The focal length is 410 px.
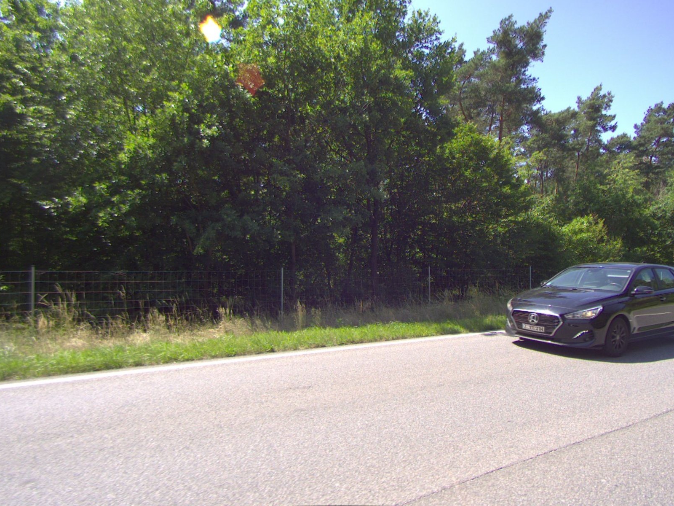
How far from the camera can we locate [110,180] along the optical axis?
448 inches

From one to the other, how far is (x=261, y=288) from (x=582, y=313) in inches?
373

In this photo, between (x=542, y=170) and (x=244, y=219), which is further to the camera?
(x=542, y=170)

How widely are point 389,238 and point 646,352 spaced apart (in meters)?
16.4

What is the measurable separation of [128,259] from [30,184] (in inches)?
129

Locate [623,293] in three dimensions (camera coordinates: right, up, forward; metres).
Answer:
(5.04, -0.69, 7.17)

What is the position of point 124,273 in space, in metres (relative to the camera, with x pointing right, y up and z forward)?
(-6.64, -0.63, 13.08)

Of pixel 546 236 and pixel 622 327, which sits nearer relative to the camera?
pixel 622 327

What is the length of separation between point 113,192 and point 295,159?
495cm

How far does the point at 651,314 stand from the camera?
23.4 feet

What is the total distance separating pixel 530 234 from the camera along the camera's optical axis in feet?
64.3

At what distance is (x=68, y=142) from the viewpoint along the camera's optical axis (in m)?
12.9

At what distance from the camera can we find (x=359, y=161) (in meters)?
12.4

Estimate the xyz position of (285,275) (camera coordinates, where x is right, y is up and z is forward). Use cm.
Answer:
(-165, -68, 1330)

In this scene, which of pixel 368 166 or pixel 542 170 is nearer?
pixel 368 166

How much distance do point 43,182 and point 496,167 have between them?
62.6 feet

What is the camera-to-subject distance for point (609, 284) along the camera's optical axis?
8.06 metres

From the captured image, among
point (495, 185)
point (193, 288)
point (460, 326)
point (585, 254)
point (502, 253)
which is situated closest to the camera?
point (460, 326)

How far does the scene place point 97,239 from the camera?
13.1 m

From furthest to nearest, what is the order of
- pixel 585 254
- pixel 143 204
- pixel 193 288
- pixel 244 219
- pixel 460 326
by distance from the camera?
pixel 585 254 > pixel 143 204 > pixel 193 288 > pixel 244 219 > pixel 460 326

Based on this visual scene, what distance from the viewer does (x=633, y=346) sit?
6980mm

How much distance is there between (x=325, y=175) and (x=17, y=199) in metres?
9.79

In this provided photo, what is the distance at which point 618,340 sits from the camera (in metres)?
7.45
